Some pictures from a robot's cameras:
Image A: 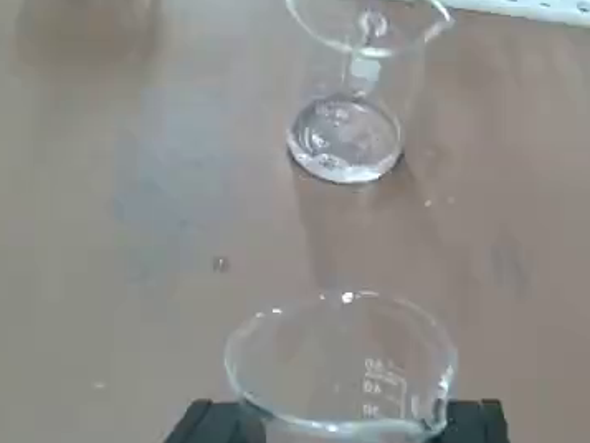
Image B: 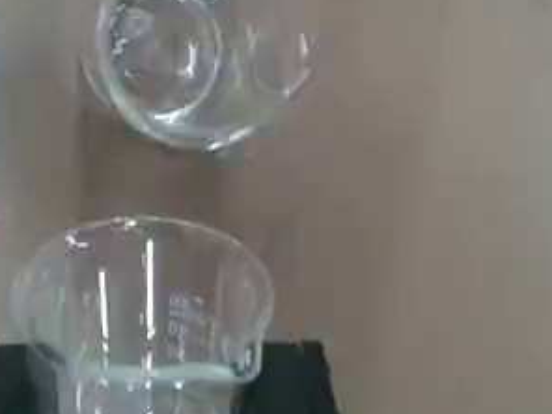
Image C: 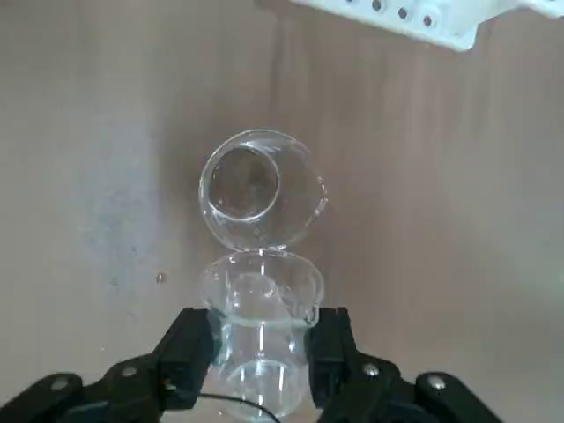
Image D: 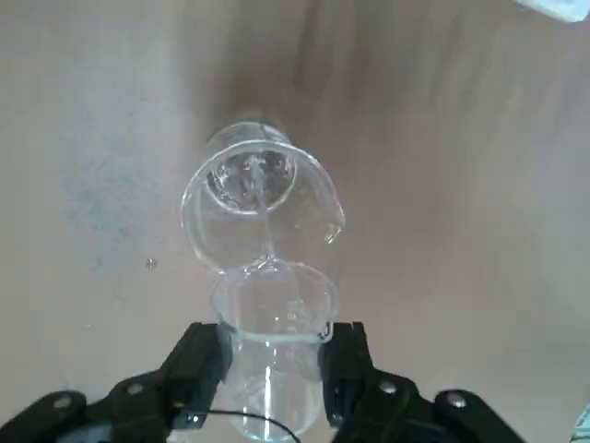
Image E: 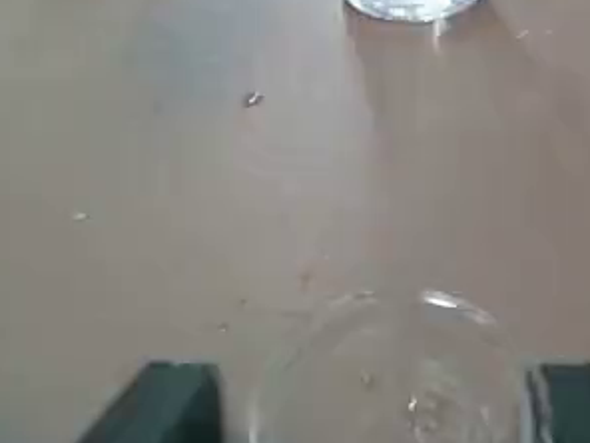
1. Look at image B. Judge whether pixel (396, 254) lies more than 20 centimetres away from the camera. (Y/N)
Y
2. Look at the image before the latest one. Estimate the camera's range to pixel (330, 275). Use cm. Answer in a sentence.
Pixel (330, 275) sits about 31.5 centimetres away.
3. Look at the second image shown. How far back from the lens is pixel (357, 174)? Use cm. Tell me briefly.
Somewhere near 39.6 centimetres.
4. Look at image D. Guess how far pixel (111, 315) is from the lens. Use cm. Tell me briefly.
29.3 centimetres or so.
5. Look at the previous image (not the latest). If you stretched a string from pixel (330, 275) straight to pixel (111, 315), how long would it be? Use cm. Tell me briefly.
Estimated: 18.6 centimetres.
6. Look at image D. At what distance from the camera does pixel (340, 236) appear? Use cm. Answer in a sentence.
Its depth is about 30.2 centimetres.
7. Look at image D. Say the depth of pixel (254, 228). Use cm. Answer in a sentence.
The camera is 28.1 centimetres from pixel (254, 228).
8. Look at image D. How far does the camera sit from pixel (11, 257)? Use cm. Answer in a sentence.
That's 25.8 centimetres.
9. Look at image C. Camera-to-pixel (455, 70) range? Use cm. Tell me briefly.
Close to 34.0 centimetres.
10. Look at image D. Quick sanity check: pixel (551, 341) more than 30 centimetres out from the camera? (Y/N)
Y
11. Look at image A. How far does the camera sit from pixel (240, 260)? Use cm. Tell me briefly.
About 33.4 centimetres.
